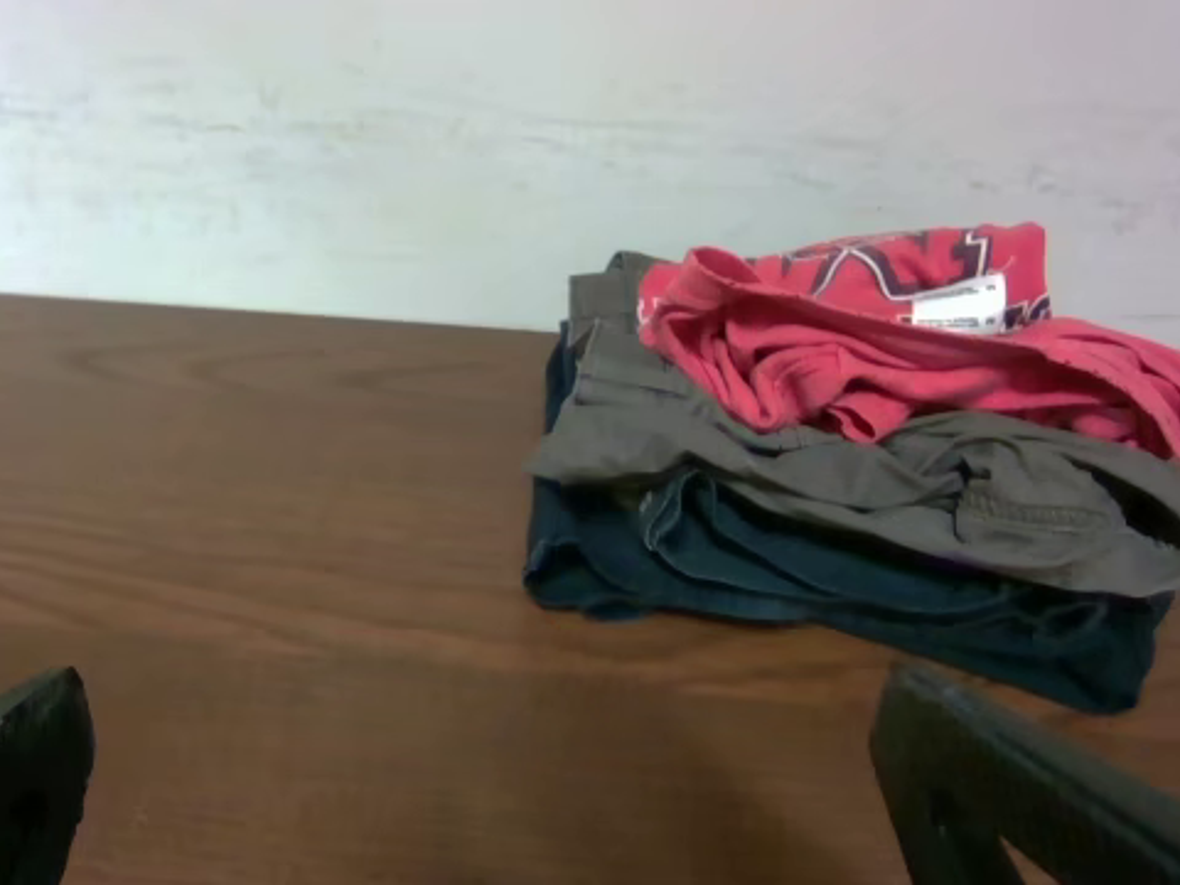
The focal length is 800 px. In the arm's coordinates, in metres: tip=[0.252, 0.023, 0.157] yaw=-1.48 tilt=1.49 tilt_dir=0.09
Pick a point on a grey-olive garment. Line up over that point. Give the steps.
Grey-olive garment: pixel (1018, 500)
Spot straight below the gripper: below the picture
Error right in the picture ~ 0.198 m
Error up in the picture ~ 0.176 m
Picture right, in the arm's axes = (cos(yaw), sin(yaw)) = (cos(-1.48), sin(-1.48)) = (0.091, -0.996)
Picture up, in the arm's axes = (-sin(yaw), cos(yaw)) = (0.996, 0.091)
Move = error right * picture right + error up * picture up = 0.198 * (0.091, -0.996) + 0.176 * (0.996, 0.091) = (0.193, -0.181) m
Goal = tip + move = (0.252, 0.023) + (0.193, -0.181) = (0.445, -0.158) m
Length of the move = sqrt(0.193**2 + (-0.181)**2) = 0.265 m
Lined up already (within 0.02 m)? 0.265 >= 0.02, so no
